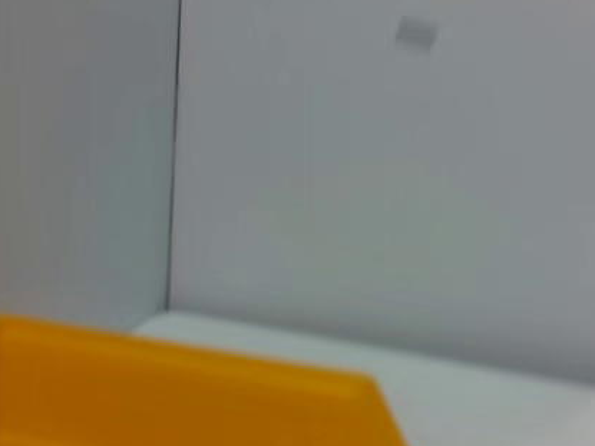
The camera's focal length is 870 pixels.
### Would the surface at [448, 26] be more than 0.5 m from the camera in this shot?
Yes.

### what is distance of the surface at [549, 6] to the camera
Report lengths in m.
Around 0.69 m.

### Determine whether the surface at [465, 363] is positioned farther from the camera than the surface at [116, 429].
Yes.

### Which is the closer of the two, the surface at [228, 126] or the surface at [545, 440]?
The surface at [545, 440].

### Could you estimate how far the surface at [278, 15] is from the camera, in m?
Around 0.72 m.

